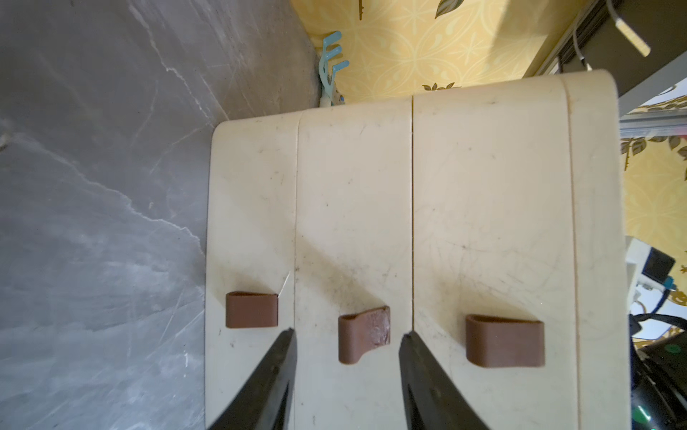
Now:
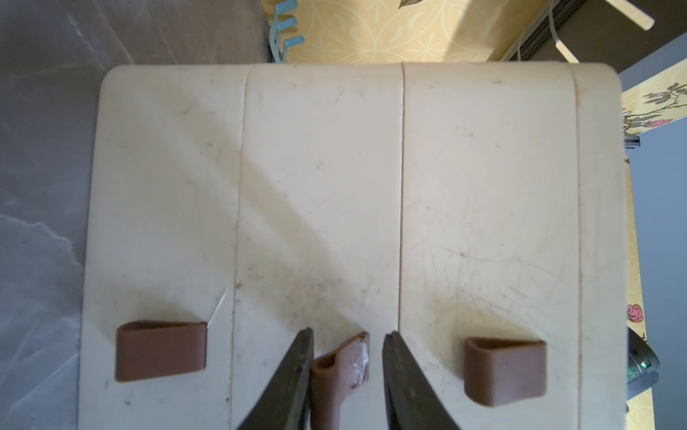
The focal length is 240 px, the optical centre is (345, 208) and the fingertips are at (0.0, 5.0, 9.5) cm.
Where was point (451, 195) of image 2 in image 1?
[451, 200]
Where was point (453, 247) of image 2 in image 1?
[456, 241]
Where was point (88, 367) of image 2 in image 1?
[209, 319]
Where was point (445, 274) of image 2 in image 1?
[449, 262]
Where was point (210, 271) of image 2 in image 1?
[279, 259]
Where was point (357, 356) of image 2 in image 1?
[379, 322]
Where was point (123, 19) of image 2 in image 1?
[222, 91]
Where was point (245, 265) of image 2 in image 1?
[301, 254]
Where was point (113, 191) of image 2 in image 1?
[220, 206]
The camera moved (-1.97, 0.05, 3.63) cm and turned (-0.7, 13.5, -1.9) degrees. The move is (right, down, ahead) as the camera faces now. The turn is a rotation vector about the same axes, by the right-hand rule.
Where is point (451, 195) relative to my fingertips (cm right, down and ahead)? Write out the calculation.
Match in image 1: (451, 200)
Lens distortion: small
With the camera's turn undone = (451, 200) rotated by (0.7, -13.5, 1.9) degrees = (389, 200)
Shift in x = 389 - 451 = -62 px
Pixels from centre = 389 - 345 = 44 px
Depth = (focal length * move right - pixels from centre * move ahead) / shift = (240 * (-1.97) - 44 * 3.63) / (-62) = (-472.8 - 159.72) / (-62) = -632.52 / (-62) = 10.2 cm
Right of the camera = (x - centre x) * depth / focal length = (451 - 345) * 10.2 / 240 = 4.5 cm
Down from the camera = (y - centre y) * depth / focal length = (195 - 208) * 10.2 / 240 = -0.6 cm
Offset = (right, down, depth) - fingertips = (4.5, -0.6, 10.2) - (0.0, 5.0, 9.5) = (4.5, -5.6, 0.7) cm
Is that point where the fingertips would close? no
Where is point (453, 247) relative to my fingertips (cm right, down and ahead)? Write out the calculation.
Match in image 1: (456, 241)
Lens distortion: small
With the camera's turn undone = (456, 241) rotated by (0.7, -13.5, 1.9) degrees = (392, 238)
Shift in x = 392 - 453 = -61 px
Pixels from centre = 392 - 345 = 47 px
Depth = (focal length * move right - pixels from centre * move ahead) / shift = (240 * (-1.97) - 47 * 3.63) / (-61) = (-472.8 - 170.61) / (-61) = -643.41 / (-61) = 10.5 cm
Right of the camera = (x - centre x) * depth / focal length = (453 - 345) * 10.5 / 240 = 4.7 cm
Down from the camera = (y - centre y) * depth / focal length = (247 - 208) * 10.5 / 240 = 1.7 cm
Offset = (right, down, depth) - fingertips = (4.7, 1.7, 10.5) - (0.0, 5.0, 9.5) = (4.7, -3.3, 1.0) cm
Is that point where the fingertips would close? no
